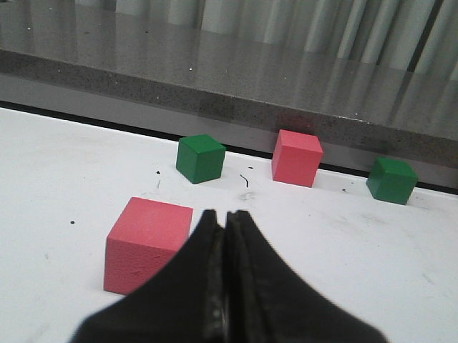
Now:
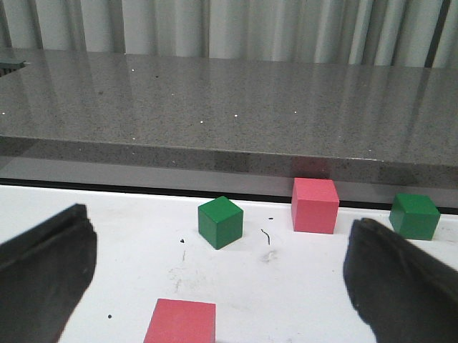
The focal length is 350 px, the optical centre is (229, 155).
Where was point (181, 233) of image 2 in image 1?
[157, 166]
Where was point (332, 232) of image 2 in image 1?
[311, 186]
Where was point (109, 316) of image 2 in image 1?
[72, 222]
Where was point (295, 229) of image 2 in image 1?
[274, 178]
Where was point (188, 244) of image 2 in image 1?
[164, 175]
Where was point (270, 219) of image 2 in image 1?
[250, 168]
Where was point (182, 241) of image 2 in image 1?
[157, 172]
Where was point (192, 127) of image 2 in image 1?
[181, 71]
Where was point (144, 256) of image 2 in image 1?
[115, 179]
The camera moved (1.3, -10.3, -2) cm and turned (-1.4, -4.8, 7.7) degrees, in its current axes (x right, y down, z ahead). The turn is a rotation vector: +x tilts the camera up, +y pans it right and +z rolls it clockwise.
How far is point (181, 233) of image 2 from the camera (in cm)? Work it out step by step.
Match in image 1: (157, 166)
Lens distortion: small
Corrected for the turn = (157, 166) rotated by (1.4, 4.8, -7.7) degrees = (189, 165)
Parallax in y = 165 - 233 = -68 px
Pixels from centre = 165 - 155 = 10 px
Depth = (focal length * move down - pixels from centre * move ahead) / parallax = (350 * (-10.3) - 10 * (-2)) / (-68) = (-3605 - (-20)) / (-68) = -3585 / (-68) = 52.7 cm
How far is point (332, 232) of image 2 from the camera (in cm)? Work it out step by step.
Match in image 1: (311, 186)
Lens distortion: small
Corrected for the turn = (311, 186) rotated by (1.4, 4.8, -7.7) degrees = (345, 165)
Parallax in y = 165 - 232 = -67 px
Pixels from centre = 165 - 155 = 10 px
Depth = (focal length * move down - pixels from centre * move ahead) / parallax = (350 * (-10.3) - 10 * (-2)) / (-67) = (-3605 - (-20)) / (-67) = -3585 / (-67) = 53.5 cm
